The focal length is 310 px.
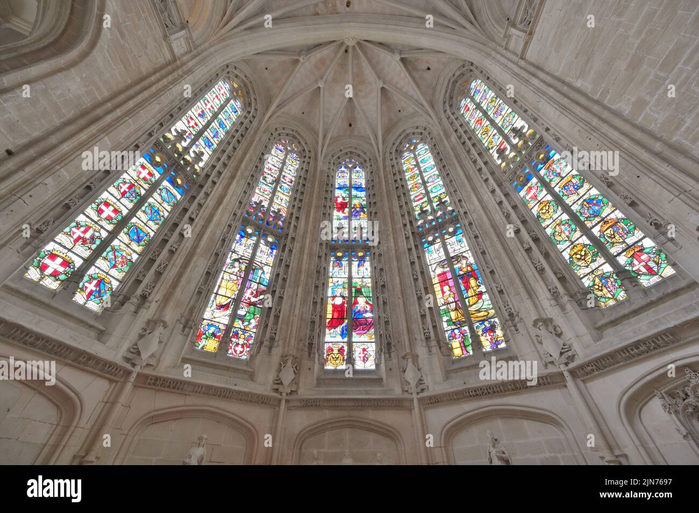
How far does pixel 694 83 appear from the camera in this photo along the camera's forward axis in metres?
5.09

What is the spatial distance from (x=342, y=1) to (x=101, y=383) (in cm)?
1506

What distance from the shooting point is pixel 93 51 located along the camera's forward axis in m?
6.31

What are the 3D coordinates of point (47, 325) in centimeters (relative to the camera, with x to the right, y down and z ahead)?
(-551, 126, 561)

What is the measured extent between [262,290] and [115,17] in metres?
7.46

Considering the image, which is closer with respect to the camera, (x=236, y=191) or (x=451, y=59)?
(x=236, y=191)

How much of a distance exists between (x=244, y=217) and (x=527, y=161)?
9556 mm

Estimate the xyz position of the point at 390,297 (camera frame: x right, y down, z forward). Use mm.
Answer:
(1349, 1367, 10234)

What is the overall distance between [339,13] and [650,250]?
532 inches

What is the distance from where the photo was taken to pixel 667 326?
5.21 m

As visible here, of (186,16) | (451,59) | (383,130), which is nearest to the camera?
(186,16)

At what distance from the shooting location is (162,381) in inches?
268

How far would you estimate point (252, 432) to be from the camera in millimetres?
7246

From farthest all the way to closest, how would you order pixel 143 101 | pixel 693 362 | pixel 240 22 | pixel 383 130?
pixel 383 130
pixel 240 22
pixel 143 101
pixel 693 362

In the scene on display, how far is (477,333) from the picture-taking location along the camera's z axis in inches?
339

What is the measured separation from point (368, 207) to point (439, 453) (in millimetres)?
9406

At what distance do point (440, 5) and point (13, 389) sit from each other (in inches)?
630

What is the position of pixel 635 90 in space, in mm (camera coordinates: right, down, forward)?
(5472, -3186, 5898)

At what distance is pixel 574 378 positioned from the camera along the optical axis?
632 centimetres

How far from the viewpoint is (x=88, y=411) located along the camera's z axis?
5.71 metres

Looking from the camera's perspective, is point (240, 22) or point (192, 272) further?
point (240, 22)

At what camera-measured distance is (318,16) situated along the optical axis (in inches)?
487

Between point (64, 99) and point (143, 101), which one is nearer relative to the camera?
point (64, 99)
